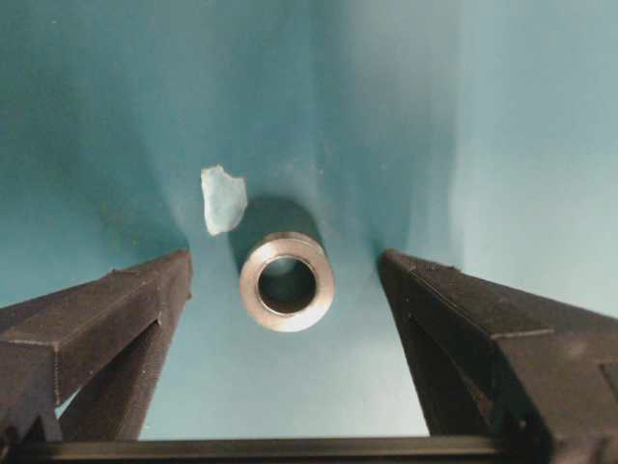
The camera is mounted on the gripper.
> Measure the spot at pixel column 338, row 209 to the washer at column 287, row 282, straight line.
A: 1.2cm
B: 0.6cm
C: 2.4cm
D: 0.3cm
C
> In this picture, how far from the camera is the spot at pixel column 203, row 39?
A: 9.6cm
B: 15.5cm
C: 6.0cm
B
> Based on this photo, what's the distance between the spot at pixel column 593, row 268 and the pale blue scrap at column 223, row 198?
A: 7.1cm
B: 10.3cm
B
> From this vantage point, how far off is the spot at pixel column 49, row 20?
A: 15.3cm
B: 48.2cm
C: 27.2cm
A
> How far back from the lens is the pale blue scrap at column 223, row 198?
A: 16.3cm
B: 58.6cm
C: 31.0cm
A
